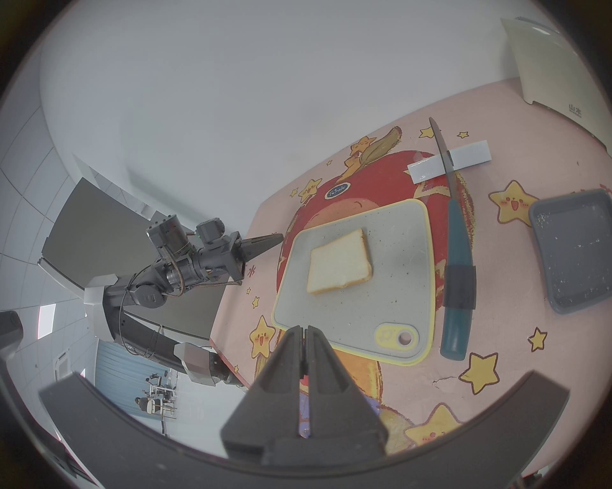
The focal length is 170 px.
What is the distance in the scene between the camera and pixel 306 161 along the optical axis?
1.573ft

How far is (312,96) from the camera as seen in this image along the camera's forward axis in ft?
1.00

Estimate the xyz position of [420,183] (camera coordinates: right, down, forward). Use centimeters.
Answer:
(16.4, -8.7, 19.8)

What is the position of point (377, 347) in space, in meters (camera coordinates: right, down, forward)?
(0.075, 0.108, 0.147)

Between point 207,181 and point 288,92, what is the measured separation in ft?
1.77

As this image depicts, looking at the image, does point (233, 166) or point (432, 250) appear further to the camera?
point (233, 166)

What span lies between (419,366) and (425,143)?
0.32m

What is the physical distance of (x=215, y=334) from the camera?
0.45 m

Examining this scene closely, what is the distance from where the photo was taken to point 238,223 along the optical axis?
0.93m

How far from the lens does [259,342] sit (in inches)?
11.31

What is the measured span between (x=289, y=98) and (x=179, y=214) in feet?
3.66

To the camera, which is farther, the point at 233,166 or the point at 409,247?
the point at 233,166

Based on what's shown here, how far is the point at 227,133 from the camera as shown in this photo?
43.0 cm

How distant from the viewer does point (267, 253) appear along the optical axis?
0.43m

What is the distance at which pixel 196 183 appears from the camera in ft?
2.22

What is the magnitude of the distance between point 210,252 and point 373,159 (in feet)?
1.15

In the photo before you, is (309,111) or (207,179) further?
(207,179)
